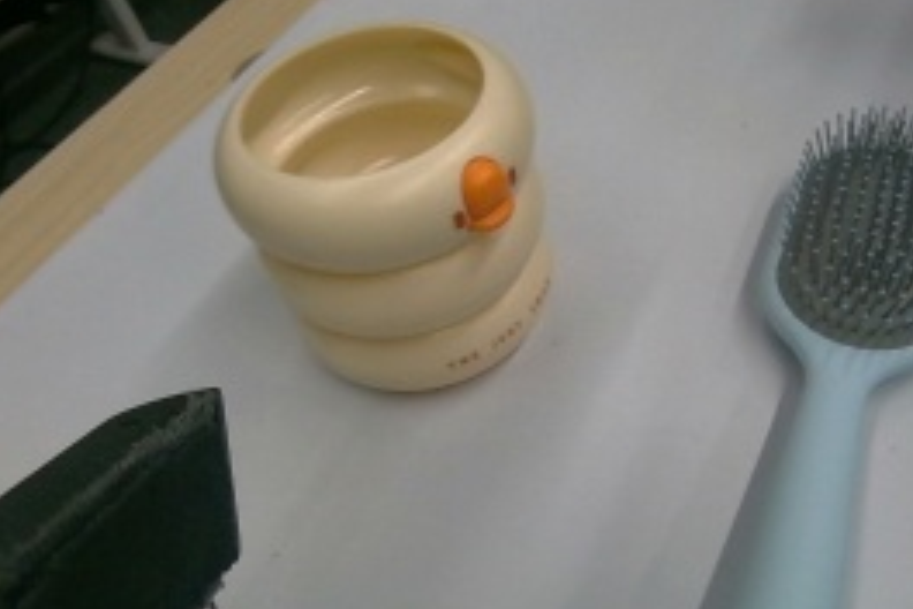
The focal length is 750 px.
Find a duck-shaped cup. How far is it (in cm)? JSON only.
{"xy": [389, 198], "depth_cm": 20.9}
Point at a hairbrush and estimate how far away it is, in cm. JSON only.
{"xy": [842, 371], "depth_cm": 24.9}
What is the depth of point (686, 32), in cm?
40.2
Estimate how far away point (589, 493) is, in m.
0.25
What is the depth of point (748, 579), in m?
0.21
